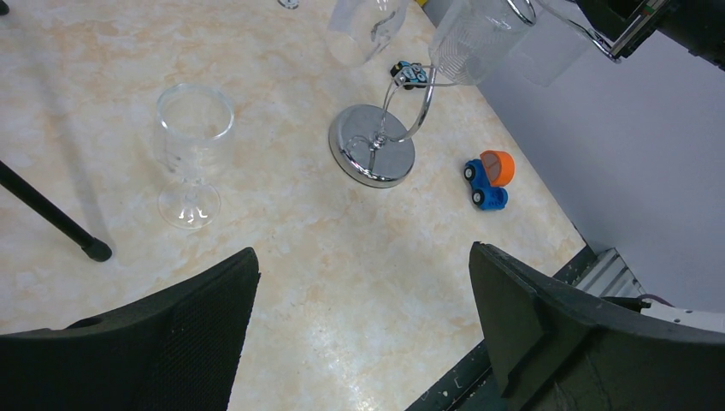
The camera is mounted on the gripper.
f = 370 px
Is it the case that point x=21, y=290 is closer to the camera than point x=672, y=223? Return JSON.
Answer:
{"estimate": true}
Say which is more distant from the camera: point x=81, y=117 or point x=630, y=131. Return JSON.
Answer:
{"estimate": "point x=630, y=131"}
Are the camera and point x=98, y=167 separated by more than 100 centimetres? Return JSON.
Answer:
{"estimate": false}
Please tell me the depth of point x=351, y=208 as seen from the camera. Use centimetres. Return JSON.
Answer:
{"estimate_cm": 53.8}
